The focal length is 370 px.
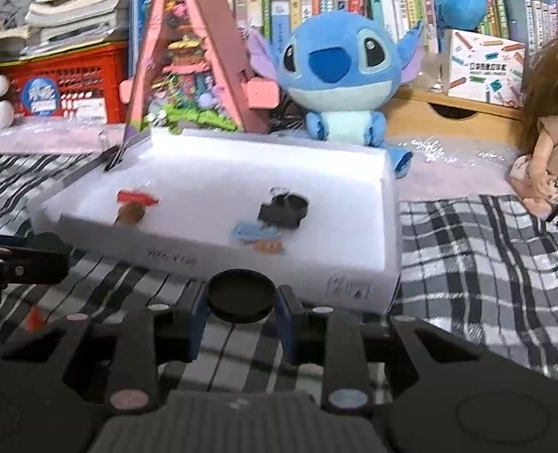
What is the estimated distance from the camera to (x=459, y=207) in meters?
0.334

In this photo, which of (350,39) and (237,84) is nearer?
(350,39)

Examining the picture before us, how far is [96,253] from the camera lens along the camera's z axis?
0.886 ft

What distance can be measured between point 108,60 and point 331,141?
1.199 feet

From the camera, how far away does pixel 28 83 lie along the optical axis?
547mm

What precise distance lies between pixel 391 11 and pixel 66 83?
1.791ft

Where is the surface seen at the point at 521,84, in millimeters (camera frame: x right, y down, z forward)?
(357, -194, 432)

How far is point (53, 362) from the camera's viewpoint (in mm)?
61

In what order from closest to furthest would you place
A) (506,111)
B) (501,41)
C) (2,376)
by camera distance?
1. (2,376)
2. (501,41)
3. (506,111)

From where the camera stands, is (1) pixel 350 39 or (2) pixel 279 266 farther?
(1) pixel 350 39

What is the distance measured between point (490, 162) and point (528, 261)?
0.730 ft

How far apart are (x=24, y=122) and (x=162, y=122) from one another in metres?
0.330

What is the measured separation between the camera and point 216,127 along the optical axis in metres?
0.454

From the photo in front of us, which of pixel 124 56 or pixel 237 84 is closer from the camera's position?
pixel 237 84

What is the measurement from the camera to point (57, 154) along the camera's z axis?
44.8 cm

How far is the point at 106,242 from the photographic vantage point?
26.1 centimetres

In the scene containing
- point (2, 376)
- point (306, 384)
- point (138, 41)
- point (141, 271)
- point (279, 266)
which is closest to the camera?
point (2, 376)

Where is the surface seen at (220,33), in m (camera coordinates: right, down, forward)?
(-0.067, -0.231, 0.404)

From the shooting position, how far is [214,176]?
0.394 meters

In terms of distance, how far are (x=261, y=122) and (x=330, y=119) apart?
103 mm

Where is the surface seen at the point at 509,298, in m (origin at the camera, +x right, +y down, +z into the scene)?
(0.178, 0.058, 0.246)

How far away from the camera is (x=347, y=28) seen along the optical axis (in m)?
0.364

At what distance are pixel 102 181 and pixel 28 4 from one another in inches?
18.20
